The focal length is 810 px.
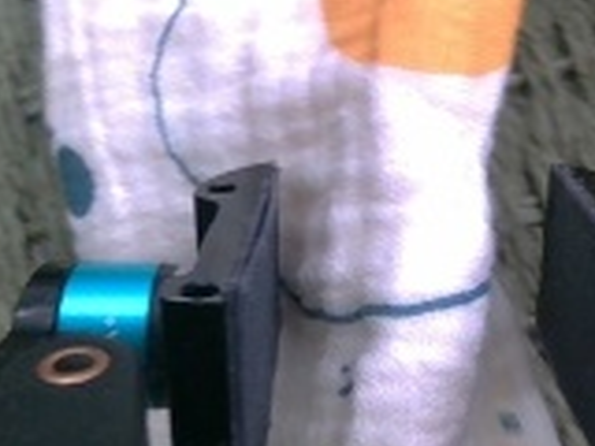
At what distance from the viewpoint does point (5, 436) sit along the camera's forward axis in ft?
0.205

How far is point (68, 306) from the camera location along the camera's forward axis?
81 millimetres

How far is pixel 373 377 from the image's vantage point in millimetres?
94

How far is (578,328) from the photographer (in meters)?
0.093

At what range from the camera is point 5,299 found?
15.1 centimetres

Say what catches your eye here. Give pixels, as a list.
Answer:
- white cloth (329, 27)

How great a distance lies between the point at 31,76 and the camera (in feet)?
0.518

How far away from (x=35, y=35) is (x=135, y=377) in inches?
4.32

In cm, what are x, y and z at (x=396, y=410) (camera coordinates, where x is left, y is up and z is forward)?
(-1.1, -2.1, 9.3)

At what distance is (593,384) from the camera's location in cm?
8.8

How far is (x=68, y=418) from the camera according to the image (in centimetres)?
6.4

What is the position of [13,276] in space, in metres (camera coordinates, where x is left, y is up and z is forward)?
(0.052, -0.010, 0.152)
